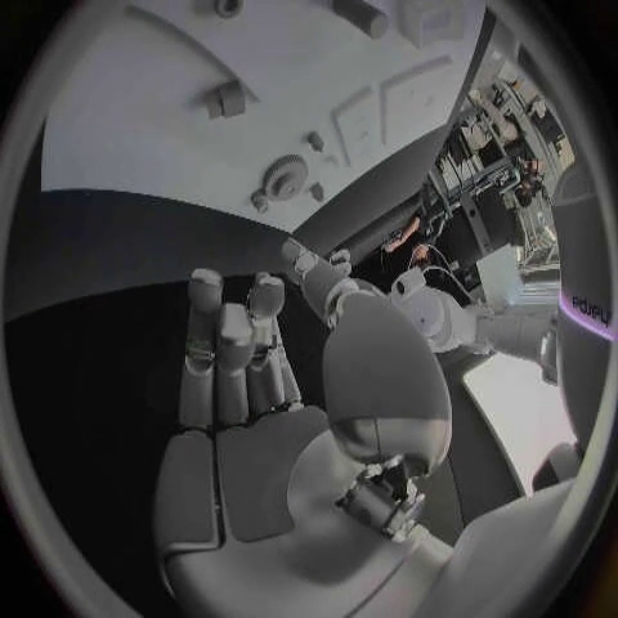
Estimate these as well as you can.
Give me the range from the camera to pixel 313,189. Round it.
0.25 m.
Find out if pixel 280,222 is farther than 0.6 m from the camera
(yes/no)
No.
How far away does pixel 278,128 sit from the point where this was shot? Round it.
0.13 m.
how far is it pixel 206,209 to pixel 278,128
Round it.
0.11 m.
